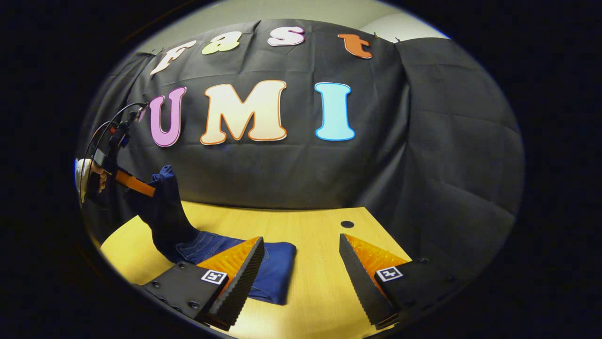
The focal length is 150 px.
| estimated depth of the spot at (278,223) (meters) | 0.539 |
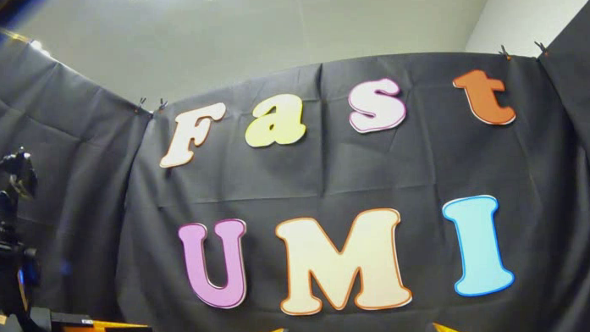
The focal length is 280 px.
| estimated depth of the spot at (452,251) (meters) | 0.559 |
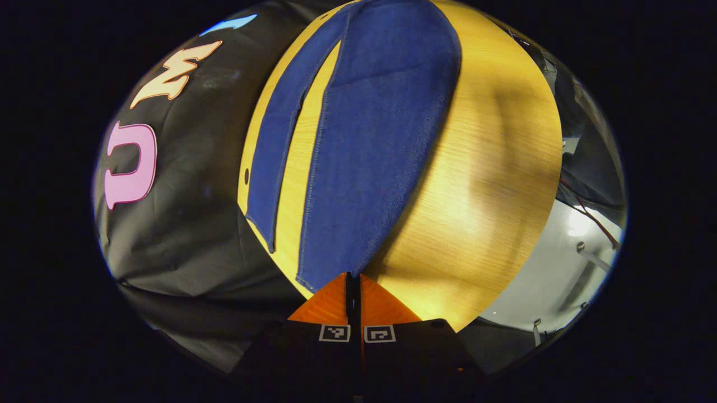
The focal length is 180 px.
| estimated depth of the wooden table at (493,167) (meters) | 0.097 |
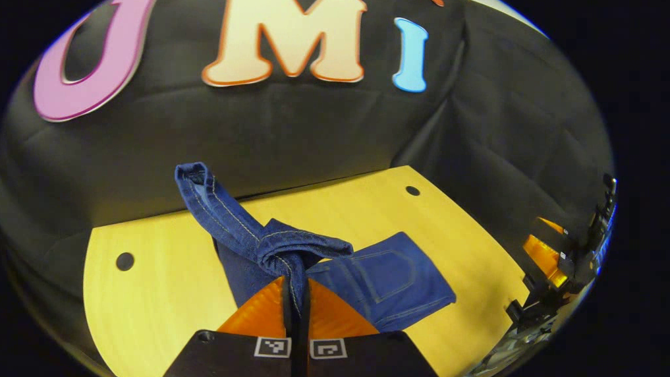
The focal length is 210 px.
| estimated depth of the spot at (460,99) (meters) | 0.631 |
